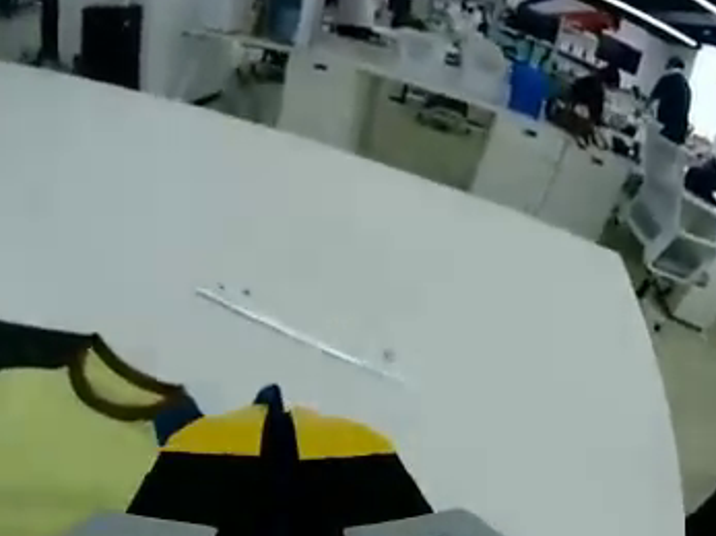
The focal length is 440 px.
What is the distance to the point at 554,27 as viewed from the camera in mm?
4552

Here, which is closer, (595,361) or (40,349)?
(40,349)

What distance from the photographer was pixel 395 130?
154.10 inches

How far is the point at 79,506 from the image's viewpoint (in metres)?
0.275

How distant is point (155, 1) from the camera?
217.6 cm

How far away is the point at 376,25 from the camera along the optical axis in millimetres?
4392

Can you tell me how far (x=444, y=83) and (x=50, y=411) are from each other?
2.277m

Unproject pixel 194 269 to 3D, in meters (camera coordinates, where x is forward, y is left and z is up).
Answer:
(0.569, 0.221, -0.004)

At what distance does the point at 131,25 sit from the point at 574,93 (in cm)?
354.6

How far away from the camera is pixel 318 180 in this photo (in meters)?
0.874

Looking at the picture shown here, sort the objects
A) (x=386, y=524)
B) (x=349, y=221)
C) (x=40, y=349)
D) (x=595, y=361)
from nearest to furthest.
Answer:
(x=386, y=524), (x=40, y=349), (x=595, y=361), (x=349, y=221)

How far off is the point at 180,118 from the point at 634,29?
5.951m

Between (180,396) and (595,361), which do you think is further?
(595,361)

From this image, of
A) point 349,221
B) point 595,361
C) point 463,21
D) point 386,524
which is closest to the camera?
point 386,524

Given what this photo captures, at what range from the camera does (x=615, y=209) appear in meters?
2.126

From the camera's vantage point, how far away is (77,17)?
2.305m

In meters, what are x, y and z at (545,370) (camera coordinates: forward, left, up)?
(0.572, -0.270, -0.148)

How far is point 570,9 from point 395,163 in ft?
13.022

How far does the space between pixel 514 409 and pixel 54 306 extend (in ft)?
1.895

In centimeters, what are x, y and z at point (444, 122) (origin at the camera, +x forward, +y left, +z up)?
(443.3, -96.2, 151.5)

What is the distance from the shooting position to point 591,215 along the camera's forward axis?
7.096ft

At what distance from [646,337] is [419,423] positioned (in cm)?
53.3
